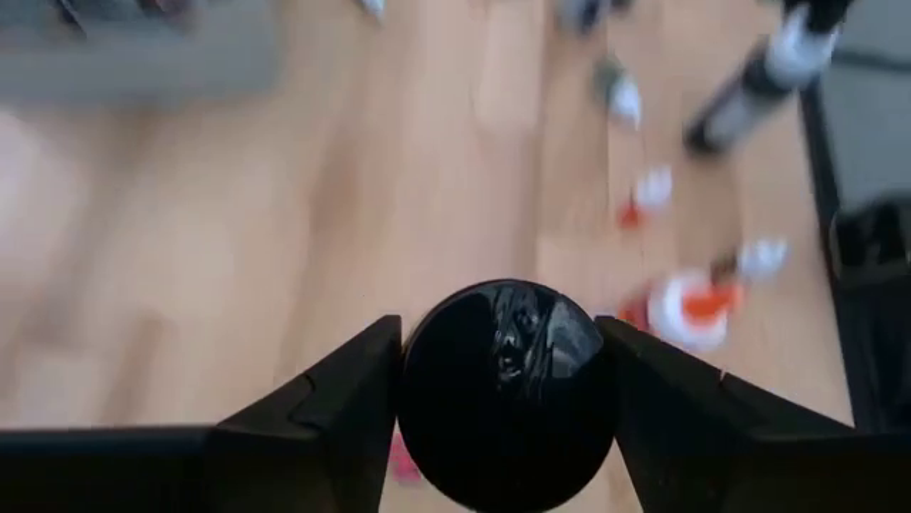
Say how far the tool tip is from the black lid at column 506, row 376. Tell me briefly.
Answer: The black lid at column 506, row 376 sits 2.1 centimeters from the gripper's fingertips.
